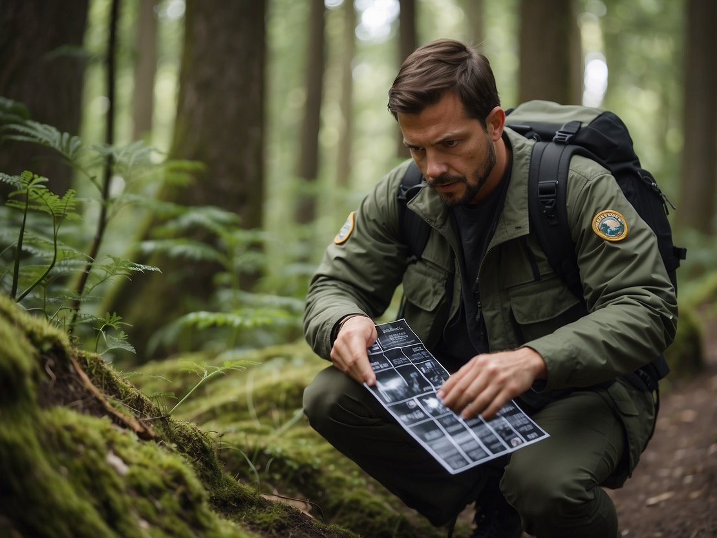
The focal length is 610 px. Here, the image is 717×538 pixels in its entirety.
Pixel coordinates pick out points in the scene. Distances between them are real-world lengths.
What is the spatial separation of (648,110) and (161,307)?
30064 millimetres

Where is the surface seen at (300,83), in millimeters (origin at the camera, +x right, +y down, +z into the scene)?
(-2068, -6590, 21749)

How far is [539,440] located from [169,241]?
3.40 m

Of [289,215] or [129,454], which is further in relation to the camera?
[289,215]

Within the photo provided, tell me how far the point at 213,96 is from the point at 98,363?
4.63 metres

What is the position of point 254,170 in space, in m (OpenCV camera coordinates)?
(-1.08, -1.03, 6.38)

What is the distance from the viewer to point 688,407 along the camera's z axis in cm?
547

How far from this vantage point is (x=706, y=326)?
8116 millimetres

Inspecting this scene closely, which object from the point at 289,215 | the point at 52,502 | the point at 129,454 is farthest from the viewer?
the point at 289,215

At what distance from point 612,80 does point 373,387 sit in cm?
2192

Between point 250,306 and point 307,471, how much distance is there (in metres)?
2.75

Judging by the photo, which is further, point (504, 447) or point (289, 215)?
point (289, 215)

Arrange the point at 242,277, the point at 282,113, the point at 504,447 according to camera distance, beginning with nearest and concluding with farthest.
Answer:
the point at 504,447, the point at 242,277, the point at 282,113

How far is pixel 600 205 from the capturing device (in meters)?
2.50

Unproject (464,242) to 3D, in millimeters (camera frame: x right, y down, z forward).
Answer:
(496, -122, 2847)

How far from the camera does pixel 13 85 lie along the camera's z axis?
594cm

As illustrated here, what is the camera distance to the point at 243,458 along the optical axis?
315 centimetres

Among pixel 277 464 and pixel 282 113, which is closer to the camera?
pixel 277 464

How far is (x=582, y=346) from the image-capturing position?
2217mm

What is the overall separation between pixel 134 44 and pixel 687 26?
12.3 metres

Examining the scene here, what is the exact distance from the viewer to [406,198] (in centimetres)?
299

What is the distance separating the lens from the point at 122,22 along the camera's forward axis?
54.1ft

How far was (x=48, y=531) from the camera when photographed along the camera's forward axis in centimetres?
142
